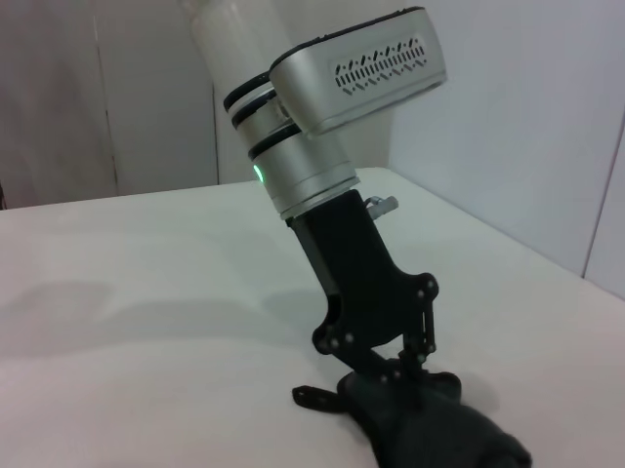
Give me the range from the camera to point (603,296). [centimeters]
Around 60.4 centimeters.
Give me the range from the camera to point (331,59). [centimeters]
Around 31.5 centimeters.
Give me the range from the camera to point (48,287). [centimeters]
Around 57.2 centimeters.
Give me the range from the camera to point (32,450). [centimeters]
Around 38.8 centimeters.
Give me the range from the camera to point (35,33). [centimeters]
Around 173.2 centimeters.
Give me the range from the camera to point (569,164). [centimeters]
Around 63.2 centimeters.
